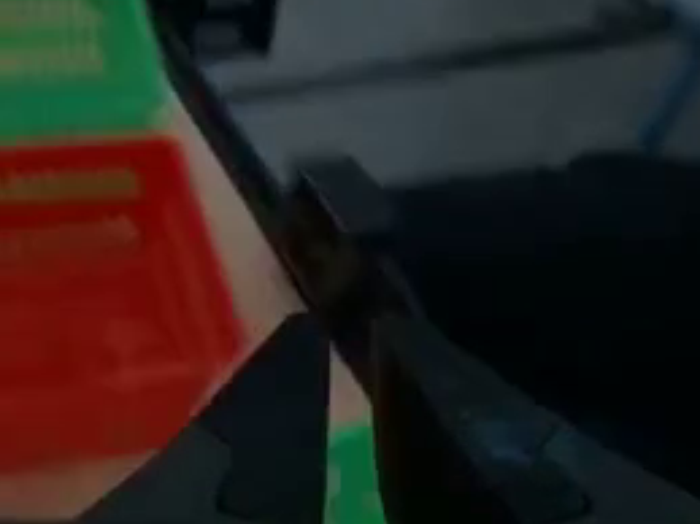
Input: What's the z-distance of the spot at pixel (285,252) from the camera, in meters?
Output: 0.379 m
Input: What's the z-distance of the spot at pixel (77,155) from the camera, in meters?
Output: 0.335 m
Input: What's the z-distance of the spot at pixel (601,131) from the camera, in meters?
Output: 2.199 m
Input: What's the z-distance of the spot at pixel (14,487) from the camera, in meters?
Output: 0.292 m
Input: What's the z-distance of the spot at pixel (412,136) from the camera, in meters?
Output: 2.040 m
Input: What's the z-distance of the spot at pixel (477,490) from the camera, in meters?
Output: 0.071 m
